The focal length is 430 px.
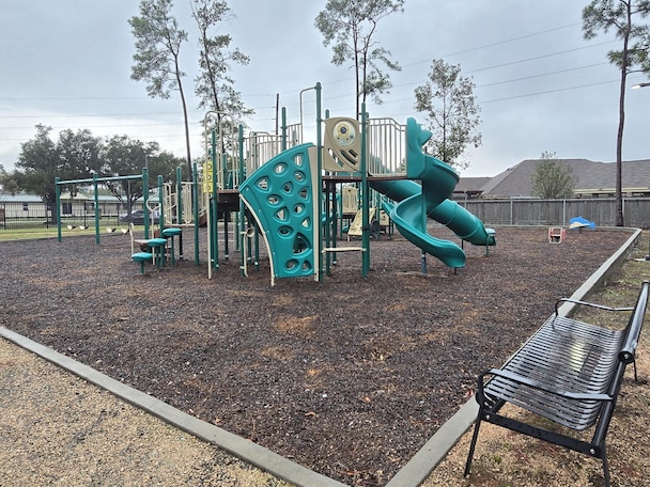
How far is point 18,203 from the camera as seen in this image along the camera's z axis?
51933mm

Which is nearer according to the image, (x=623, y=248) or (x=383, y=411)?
(x=383, y=411)

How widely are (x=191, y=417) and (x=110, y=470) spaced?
628mm

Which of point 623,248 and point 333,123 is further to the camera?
point 623,248

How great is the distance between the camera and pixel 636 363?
396 centimetres

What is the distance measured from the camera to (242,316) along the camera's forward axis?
18.5 feet

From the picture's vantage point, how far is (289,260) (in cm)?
755

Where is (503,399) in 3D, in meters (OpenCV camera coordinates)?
(1.02, 0.90, 2.47)

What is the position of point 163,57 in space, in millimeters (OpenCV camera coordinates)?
(-10357, -11936, 27195)

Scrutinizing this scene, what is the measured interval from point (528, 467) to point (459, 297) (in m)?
4.41

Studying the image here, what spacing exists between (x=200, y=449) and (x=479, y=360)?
8.52 ft

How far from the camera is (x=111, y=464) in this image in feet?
8.10

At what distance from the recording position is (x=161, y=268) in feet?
32.3

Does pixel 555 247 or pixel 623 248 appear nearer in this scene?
pixel 623 248

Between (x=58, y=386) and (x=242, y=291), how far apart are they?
3801mm

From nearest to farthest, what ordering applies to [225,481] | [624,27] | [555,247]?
[225,481] < [555,247] < [624,27]

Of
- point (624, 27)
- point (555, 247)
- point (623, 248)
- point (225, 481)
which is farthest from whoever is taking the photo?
point (624, 27)

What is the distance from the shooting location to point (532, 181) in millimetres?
39338

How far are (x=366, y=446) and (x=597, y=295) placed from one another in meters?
5.93

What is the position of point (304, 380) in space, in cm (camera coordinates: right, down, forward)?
(-18, 115, 360)

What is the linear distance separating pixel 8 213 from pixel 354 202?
53.5 metres

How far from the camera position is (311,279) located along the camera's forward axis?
8.33m

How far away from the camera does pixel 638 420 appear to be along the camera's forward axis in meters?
2.93
